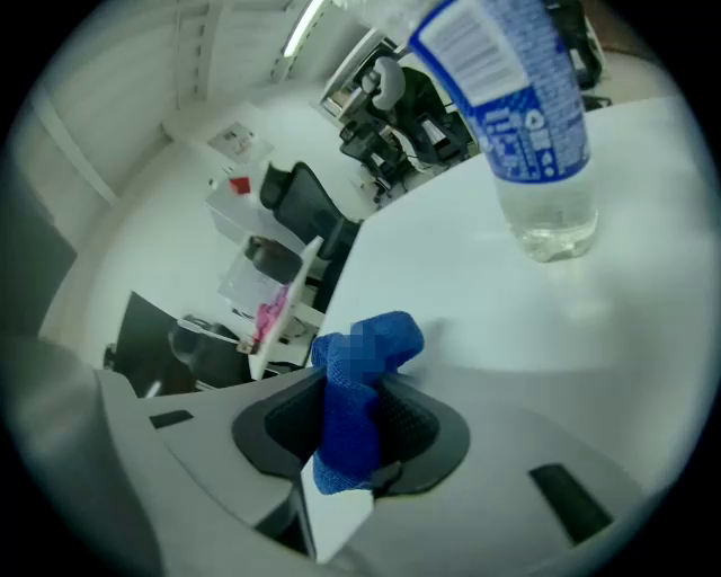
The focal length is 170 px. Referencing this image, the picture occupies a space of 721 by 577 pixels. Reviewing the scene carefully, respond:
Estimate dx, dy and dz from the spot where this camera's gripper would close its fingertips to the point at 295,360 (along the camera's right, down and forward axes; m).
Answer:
(-0.673, 0.790, 1.625)

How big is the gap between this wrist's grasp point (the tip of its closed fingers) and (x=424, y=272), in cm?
12.4

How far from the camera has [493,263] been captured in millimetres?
116

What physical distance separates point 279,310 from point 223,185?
1.153 m

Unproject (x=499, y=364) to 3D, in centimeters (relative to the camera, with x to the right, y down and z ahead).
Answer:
(9.0, 5.1, 8.3)

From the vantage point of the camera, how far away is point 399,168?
7.182 ft

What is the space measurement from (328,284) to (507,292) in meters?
1.057

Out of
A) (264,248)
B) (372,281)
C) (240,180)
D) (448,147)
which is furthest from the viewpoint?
(240,180)

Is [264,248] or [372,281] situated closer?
[372,281]

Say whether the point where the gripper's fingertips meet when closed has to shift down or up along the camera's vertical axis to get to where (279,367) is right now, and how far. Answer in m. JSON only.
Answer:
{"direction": "down", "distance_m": 0.475}

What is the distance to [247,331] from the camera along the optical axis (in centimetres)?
144.7

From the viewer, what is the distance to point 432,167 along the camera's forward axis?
1179 mm

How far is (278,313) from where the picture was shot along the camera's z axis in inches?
22.99

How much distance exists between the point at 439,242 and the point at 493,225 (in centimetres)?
6.0

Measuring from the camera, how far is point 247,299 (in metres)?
0.647

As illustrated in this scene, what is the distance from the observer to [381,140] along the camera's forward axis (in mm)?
1725

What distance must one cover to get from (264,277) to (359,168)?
99.61 inches

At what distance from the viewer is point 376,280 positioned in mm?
240

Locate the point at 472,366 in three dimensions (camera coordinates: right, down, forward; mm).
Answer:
(78, 56, 96)

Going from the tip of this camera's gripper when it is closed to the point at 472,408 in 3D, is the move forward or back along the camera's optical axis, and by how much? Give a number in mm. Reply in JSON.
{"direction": "back", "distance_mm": 25}

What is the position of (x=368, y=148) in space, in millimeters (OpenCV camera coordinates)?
(149, -1724, 1821)

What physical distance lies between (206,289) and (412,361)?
1854mm

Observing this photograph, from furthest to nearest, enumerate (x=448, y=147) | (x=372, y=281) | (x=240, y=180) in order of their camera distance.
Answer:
(x=240, y=180) > (x=448, y=147) > (x=372, y=281)

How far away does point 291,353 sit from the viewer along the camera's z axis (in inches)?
67.24

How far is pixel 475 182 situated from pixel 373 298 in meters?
0.202

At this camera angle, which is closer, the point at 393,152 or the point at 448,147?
the point at 448,147

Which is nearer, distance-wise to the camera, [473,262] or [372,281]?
[473,262]
